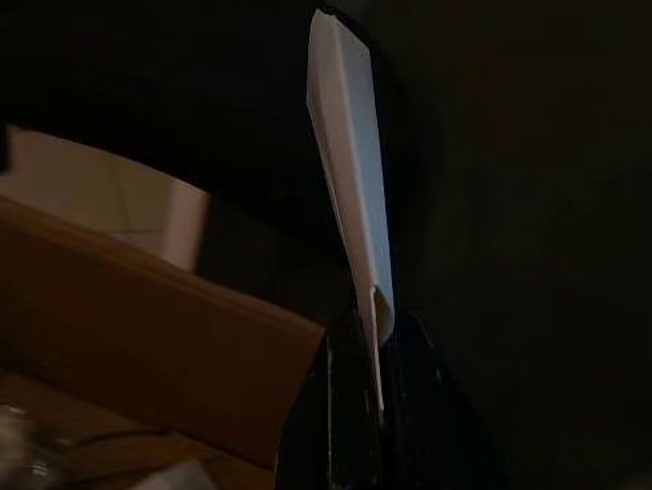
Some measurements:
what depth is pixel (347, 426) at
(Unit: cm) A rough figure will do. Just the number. 7
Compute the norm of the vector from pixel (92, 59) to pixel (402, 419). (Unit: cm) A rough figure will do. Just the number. 45
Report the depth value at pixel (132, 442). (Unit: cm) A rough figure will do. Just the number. 40
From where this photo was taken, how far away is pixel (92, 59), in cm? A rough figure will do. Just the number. 44
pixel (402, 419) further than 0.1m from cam nope
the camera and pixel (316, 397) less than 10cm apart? yep
